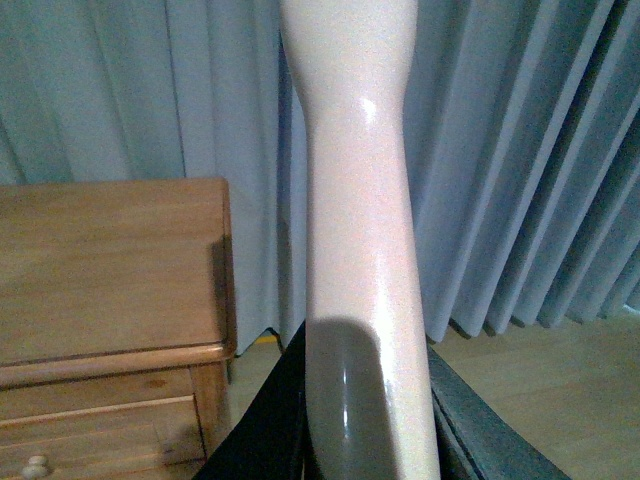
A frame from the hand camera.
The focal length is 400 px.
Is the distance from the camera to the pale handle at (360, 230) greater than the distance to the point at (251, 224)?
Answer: No
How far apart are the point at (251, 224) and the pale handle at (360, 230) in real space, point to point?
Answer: About 81 cm, straight-line.
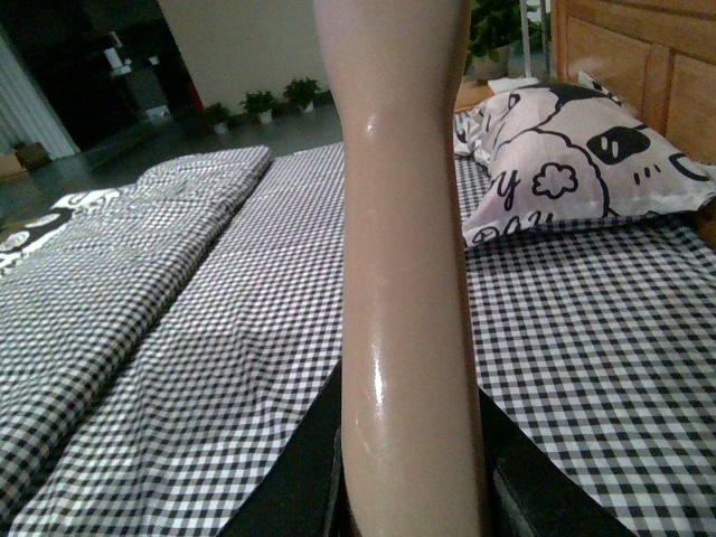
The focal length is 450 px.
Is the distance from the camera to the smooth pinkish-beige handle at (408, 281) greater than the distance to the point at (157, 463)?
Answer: No
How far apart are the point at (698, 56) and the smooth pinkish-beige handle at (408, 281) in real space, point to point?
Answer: About 81 cm, straight-line.
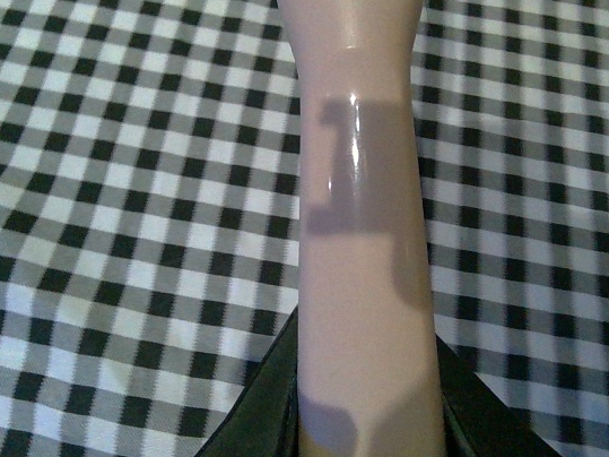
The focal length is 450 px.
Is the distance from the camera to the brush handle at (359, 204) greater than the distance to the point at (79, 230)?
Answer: No
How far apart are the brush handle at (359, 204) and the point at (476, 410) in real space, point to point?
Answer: About 4 cm, straight-line.
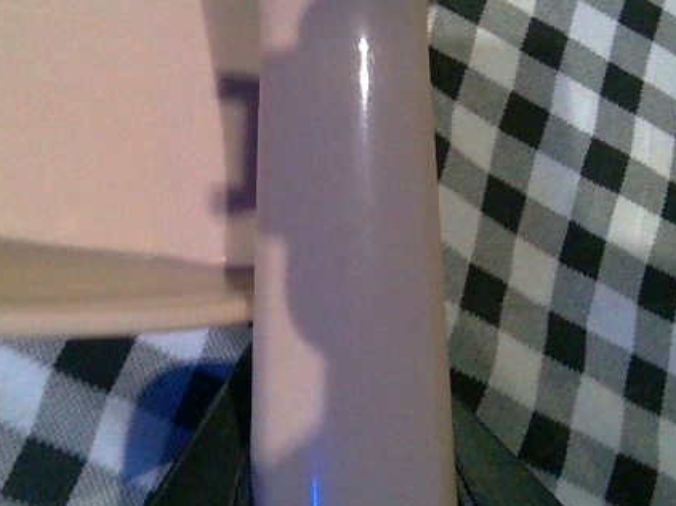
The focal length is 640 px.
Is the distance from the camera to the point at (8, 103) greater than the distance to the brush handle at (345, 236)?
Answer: Yes
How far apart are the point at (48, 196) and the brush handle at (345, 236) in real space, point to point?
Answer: About 6 cm, straight-line.
